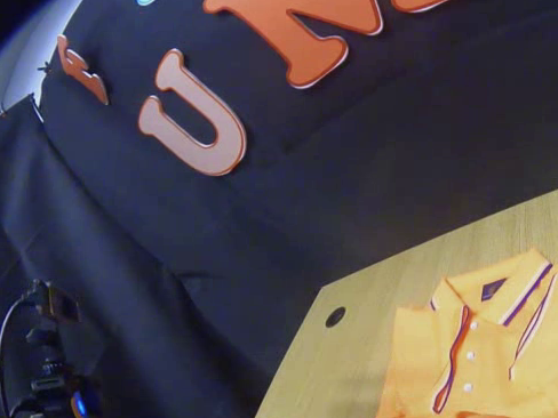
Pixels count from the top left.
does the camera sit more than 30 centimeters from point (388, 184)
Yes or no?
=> yes
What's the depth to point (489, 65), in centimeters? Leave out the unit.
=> 38.8
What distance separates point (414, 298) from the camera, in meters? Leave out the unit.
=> 0.480
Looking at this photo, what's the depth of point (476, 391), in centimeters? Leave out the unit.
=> 24.6
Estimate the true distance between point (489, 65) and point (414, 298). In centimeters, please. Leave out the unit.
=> 38.3
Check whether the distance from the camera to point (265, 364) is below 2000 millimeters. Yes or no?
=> yes
